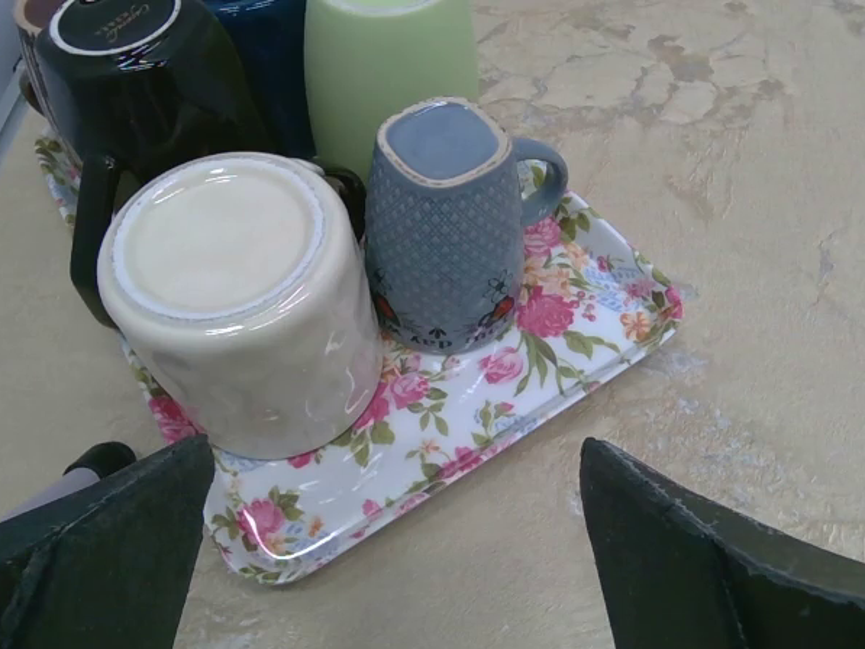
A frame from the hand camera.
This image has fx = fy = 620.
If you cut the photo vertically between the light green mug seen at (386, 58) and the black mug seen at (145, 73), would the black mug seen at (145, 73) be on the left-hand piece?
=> Yes.
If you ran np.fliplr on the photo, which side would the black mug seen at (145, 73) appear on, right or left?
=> Right.
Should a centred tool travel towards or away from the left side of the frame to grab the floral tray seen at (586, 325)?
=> Away from.
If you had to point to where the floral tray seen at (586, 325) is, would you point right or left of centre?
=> Right.
